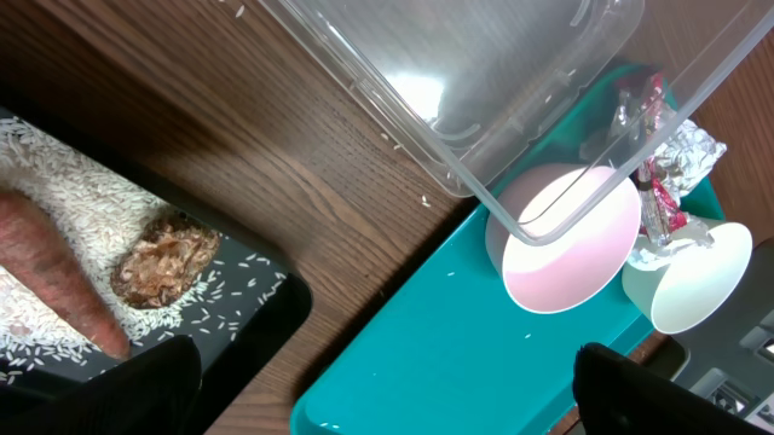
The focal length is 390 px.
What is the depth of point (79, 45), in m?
0.19
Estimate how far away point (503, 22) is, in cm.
25.0
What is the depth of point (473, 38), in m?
0.25
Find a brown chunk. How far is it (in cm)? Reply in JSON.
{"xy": [171, 255], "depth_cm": 21.8}
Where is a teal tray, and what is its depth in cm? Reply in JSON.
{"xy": [452, 367], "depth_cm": 37.1}
